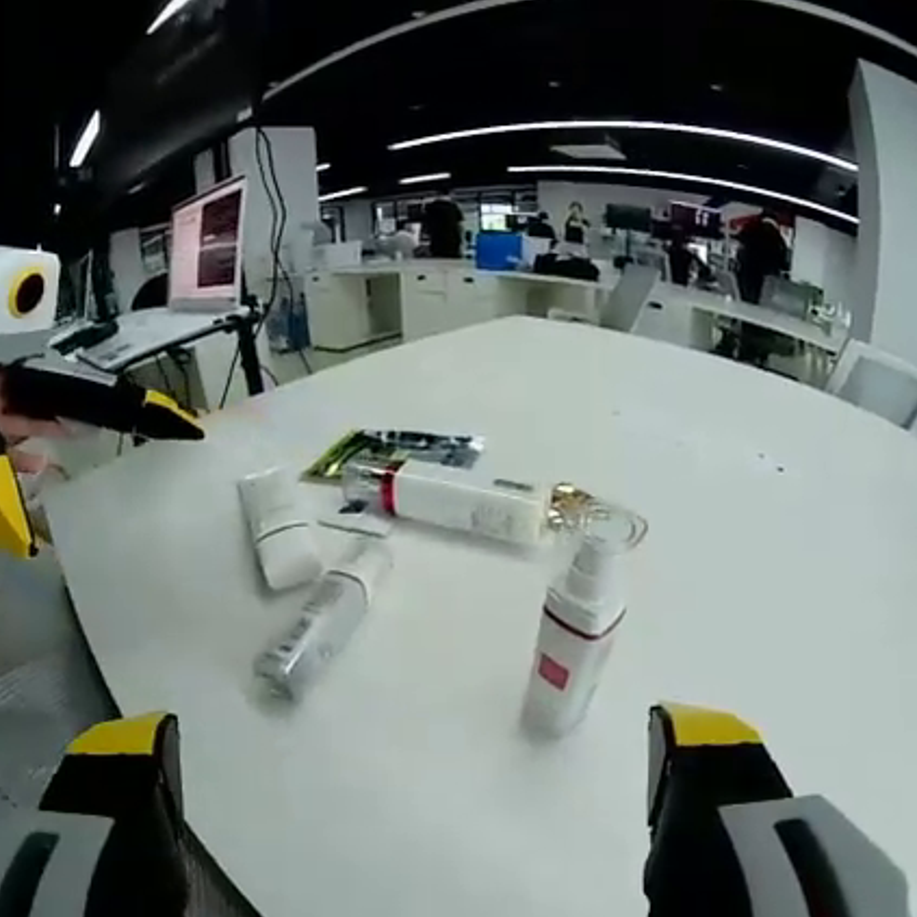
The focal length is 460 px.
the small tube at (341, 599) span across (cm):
3.2
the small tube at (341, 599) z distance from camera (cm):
26.5
